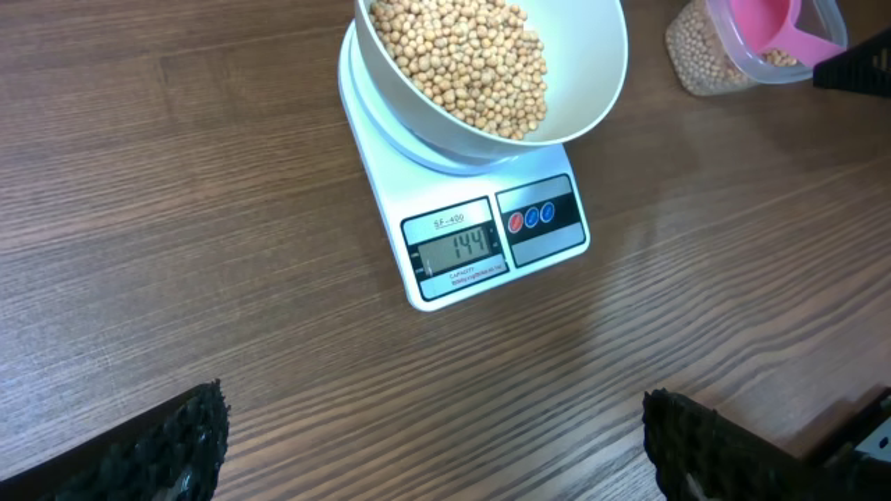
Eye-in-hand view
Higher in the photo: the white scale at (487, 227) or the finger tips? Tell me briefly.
In the photo, the white scale at (487, 227) appears higher than the finger tips.
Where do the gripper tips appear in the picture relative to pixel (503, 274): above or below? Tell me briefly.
In the picture, the gripper tips are below pixel (503, 274).
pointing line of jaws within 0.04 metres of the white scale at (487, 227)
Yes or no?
no
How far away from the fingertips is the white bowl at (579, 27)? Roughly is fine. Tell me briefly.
Roughly 0.29 metres.
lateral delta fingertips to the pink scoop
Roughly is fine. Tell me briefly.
About 0.27 metres to the right.
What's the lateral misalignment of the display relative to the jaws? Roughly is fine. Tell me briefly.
It's 0.01 metres to the right.
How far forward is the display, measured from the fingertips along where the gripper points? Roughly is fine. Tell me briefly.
Close to 0.20 metres.
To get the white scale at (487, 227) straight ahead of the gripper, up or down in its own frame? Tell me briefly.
The gripper should go down.
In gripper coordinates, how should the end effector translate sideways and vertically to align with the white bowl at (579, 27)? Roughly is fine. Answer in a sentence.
It's 0.09 metres to the right and 0.07 metres up in the gripper's frame.
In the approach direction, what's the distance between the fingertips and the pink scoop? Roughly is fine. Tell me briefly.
Around 0.33 metres forward.
